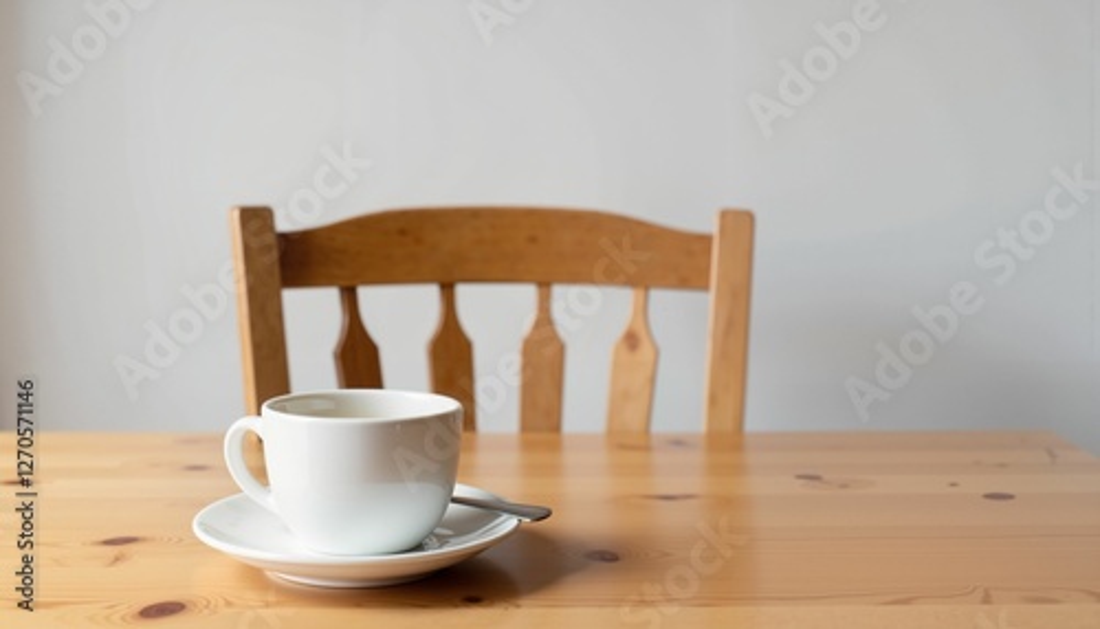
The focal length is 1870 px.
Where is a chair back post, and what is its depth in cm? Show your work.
Pixel: (729, 322)
Endpoints: (722, 432), (733, 210)
Span in pixels = √((733 − 722)² + (432 − 210)²) = 222 px
True span ≈ 17.0 cm
Distance from the camera = focal length × true span ÷ span in pixels = 1870 × 17.0 ÷ 222 = 143.2 cm
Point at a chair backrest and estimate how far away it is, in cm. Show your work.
Pixel: (500, 260)
Endpoints: (240, 282), (746, 309)
Span in pixels = √((746 − 240)² + (309 − 282)²) = 507 px
True span ≈ 38.9 cm
Distance from the camera = focal length × true span ÷ span in pixels = 1870 × 38.9 ÷ 507 = 143.5 cm
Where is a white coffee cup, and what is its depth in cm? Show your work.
Pixel: (353, 467)
Endpoints: (227, 462), (456, 469)
Span in pixels = √((456 − 227)² + (469 − 462)²) = 229 px
True span ≈ 11.2 cm
Distance from the camera = focal length × true span ÷ span in pixels = 1870 × 11.2 ÷ 229 = 91.5 cm
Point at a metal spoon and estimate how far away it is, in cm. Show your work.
Pixel: (504, 506)
Endpoints: (452, 498), (548, 515)
Span in pixels = √((548 − 452)² + (515 − 498)²) = 97 px
True span ≈ 5.1 cm
Distance from the camera = focal length × true span ÷ span in pixels = 1870 × 5.1 ÷ 97 = 98.3 cm
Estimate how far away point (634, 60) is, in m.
1.86
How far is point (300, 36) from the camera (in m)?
1.85
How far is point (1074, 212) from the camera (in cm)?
187.9
